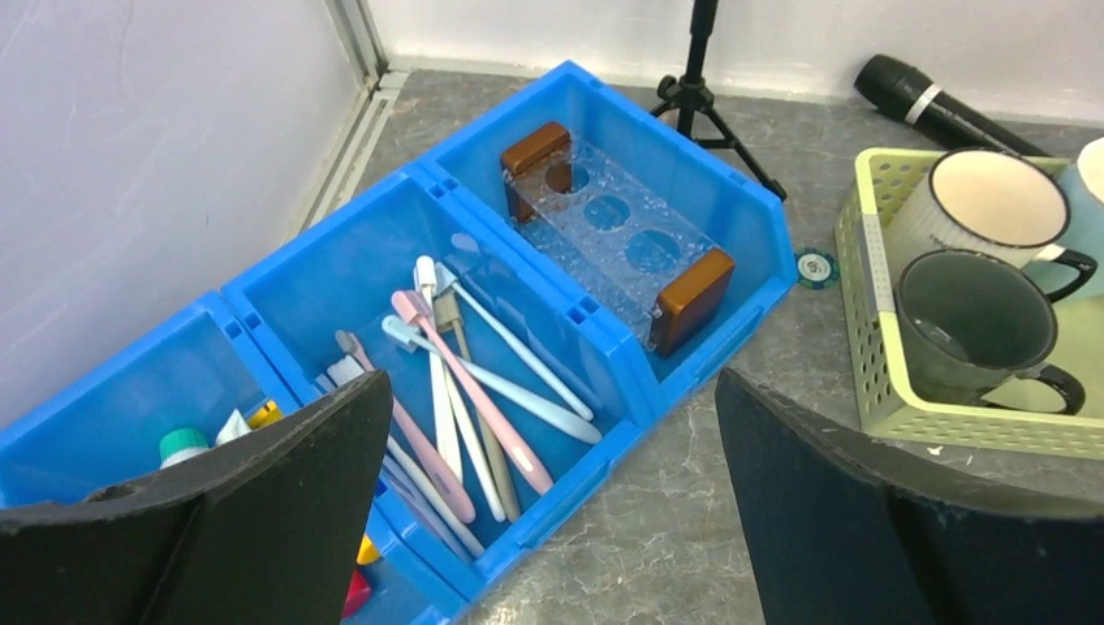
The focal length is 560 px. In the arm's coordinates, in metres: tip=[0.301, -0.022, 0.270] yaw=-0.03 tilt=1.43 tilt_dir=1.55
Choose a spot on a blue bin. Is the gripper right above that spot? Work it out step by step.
Blue bin: pixel (624, 366)
Where the gripper would land: (570, 546)
Error right in the picture ≈ 0.034 m
Error up in the picture ≈ 0.081 m
Picture right, in the arm's axes = (cos(yaw), sin(yaw)) = (cos(-0.03), sin(-0.03)) = (1.000, -0.030)
Picture up, in the arm's axes = (-sin(yaw), cos(yaw)) = (0.030, 1.000)
Move = error right * picture right + error up * picture up = 0.034 * (1.000, -0.030) + 0.081 * (0.030, 1.000) = (0.036, 0.080) m
Target = tip + move = (0.301, -0.022) + (0.036, 0.080) = (0.337, 0.058) m
Distance to move = sqrt(0.036^2 + 0.080^2) = 0.088 m
Lined up (within 0.02 m)? 0.088 >= 0.02, so no
